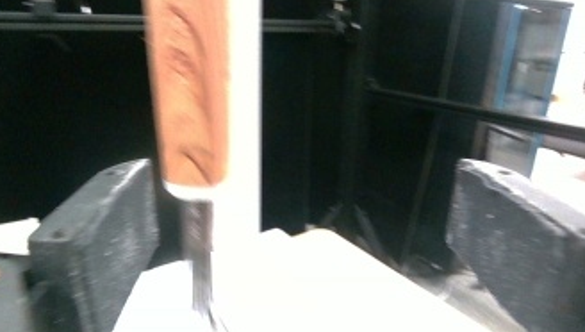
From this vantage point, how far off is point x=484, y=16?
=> 127.3 cm
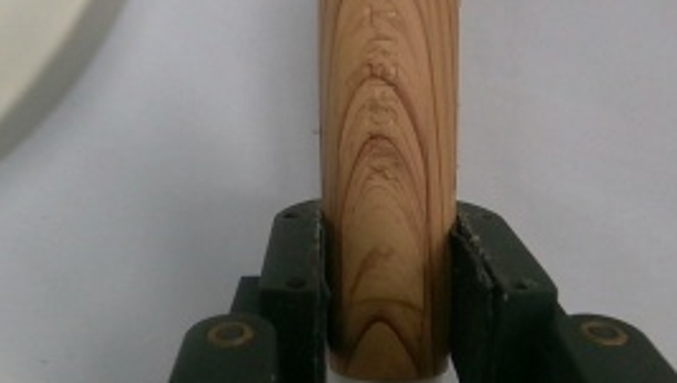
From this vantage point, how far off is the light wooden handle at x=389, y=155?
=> 8.4 cm
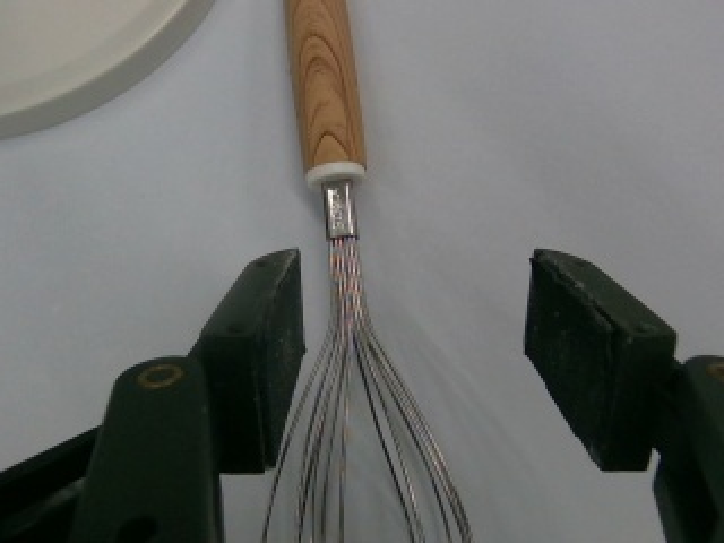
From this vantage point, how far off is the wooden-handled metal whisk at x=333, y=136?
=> 16.1 cm
